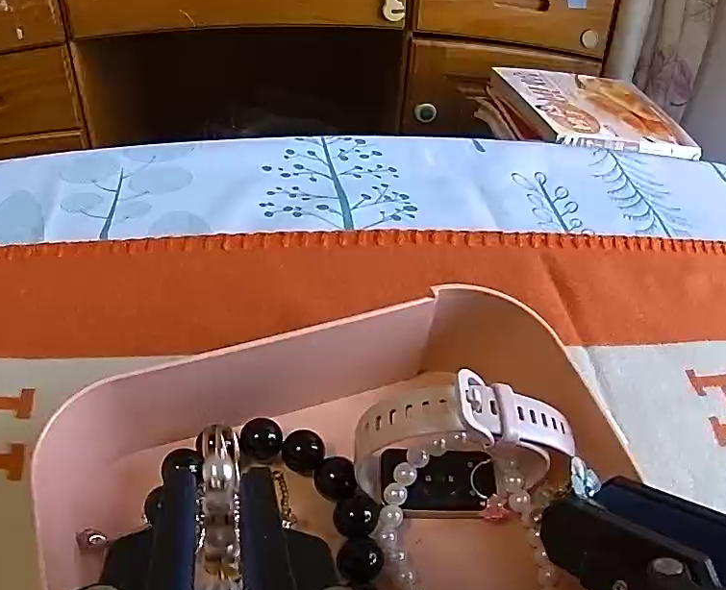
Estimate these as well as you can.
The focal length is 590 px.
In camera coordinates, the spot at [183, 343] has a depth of 24.0 cm.
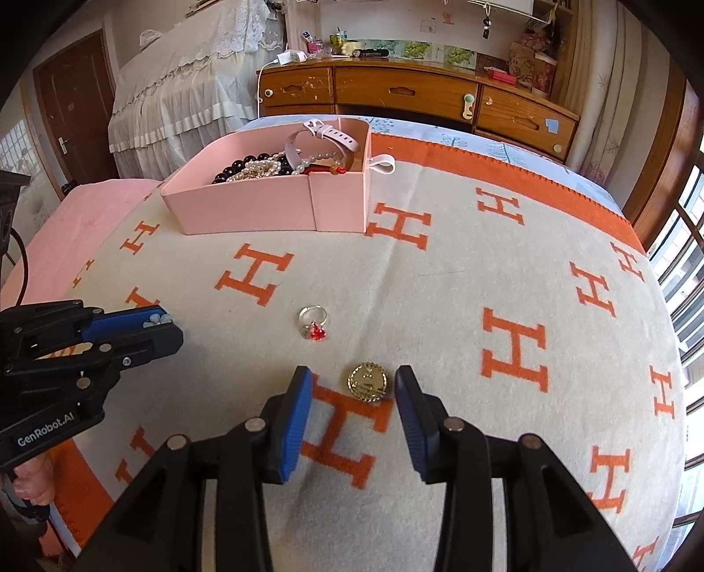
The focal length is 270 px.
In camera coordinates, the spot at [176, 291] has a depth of 16.7 cm.
